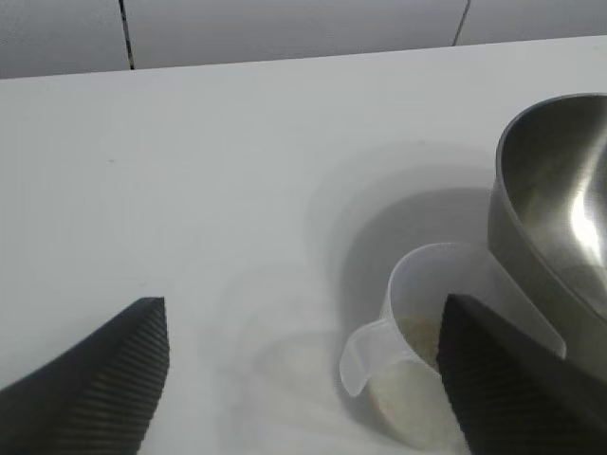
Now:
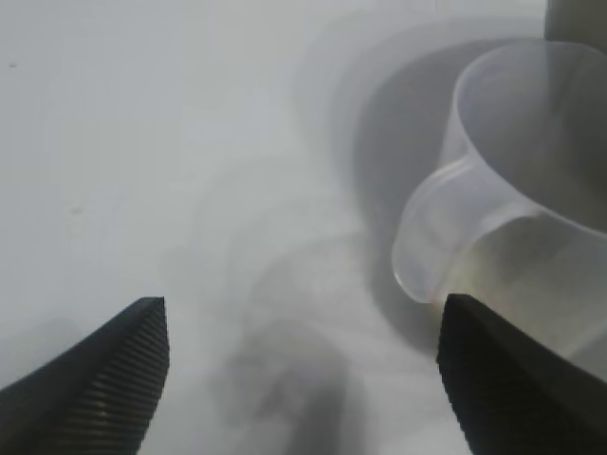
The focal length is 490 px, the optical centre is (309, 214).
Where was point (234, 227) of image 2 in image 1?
[247, 313]
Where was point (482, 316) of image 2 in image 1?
on the gripper
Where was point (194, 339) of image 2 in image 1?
[208, 391]
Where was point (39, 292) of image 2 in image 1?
hidden
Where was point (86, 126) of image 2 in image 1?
[155, 218]
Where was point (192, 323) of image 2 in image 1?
[208, 379]
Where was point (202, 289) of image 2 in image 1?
[218, 356]
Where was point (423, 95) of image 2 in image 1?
[402, 228]
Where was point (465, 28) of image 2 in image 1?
[446, 176]
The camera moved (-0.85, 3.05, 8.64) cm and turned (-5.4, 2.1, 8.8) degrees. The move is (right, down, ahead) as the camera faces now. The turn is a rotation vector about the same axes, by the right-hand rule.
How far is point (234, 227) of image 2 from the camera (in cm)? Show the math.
Same point in image 1: (247, 313)
Lens distortion: small
Without the rotation = (247, 313) rotated by (5.4, -2.1, -8.8) degrees = (242, 276)
Parallax in y = 276 - 227 = 49 px
Pixels from centre = 276 - 214 = 62 px
Depth = (focal length * move down - pixels from centre * move ahead) / parallax = (490 * 3.05 - 62 * 8.64) / 49 = (1494.5 - 535.68) / 49 = 958.82 / 49 = 19.6 cm
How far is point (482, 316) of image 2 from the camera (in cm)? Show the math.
Same point in image 1: it moves with the camera, so can't triangulate
Depth by eye: about 10.6 cm
